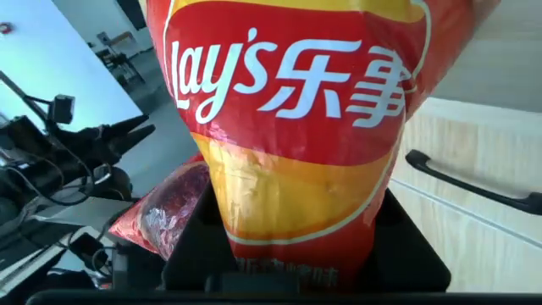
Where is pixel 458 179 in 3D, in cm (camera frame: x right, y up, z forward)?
(20.1, -2.9, 29.9)

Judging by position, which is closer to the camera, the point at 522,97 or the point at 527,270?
the point at 522,97

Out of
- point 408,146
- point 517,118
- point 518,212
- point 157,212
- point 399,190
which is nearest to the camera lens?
point 157,212

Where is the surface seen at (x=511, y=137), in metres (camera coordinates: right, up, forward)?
(0.191, 0.011, 0.221)

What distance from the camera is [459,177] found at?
0.297 metres

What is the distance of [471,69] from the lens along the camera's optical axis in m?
0.266

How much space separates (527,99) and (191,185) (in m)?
0.254

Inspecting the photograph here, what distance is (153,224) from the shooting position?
0.114 m

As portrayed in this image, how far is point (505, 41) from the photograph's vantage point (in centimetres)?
27.1

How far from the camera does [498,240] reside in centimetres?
31.3

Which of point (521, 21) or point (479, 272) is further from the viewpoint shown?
point (479, 272)

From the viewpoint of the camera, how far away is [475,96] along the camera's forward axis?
239mm

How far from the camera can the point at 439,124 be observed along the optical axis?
27.1cm

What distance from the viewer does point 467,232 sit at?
35.2cm

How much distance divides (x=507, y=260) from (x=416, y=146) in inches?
6.75

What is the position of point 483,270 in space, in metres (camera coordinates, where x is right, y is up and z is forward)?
(0.291, -0.163, 0.381)

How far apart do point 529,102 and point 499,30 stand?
0.124 m

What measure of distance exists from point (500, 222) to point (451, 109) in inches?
5.64

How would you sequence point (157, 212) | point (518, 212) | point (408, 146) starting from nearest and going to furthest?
point (157, 212) → point (518, 212) → point (408, 146)

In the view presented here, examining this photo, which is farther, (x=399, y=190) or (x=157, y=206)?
(x=399, y=190)

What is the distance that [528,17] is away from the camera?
0.929 ft

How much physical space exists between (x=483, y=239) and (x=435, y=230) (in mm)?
78

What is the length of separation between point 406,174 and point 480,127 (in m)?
0.144
